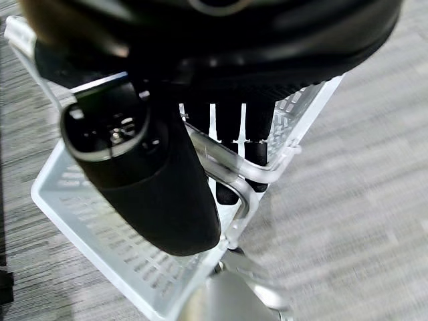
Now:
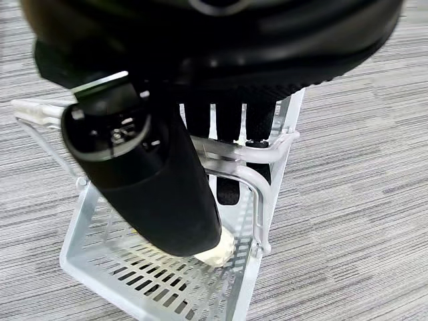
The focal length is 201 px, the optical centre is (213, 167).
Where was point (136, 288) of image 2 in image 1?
hidden
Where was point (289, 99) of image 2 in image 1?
hidden
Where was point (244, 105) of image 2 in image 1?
on the gripper
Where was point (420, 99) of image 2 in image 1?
out of view
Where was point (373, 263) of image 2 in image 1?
out of view
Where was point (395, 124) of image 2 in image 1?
out of view
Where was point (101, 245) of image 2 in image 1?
hidden
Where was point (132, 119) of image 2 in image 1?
on the gripper
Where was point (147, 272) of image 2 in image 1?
hidden
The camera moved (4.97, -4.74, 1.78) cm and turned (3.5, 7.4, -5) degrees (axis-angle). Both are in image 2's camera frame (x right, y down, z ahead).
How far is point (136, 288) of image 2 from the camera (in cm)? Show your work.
In image 1: hidden, so can't triangulate
Depth ~ 24.9 cm
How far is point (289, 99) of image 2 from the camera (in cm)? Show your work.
In image 1: hidden, so can't triangulate
Depth ~ 24.2 cm
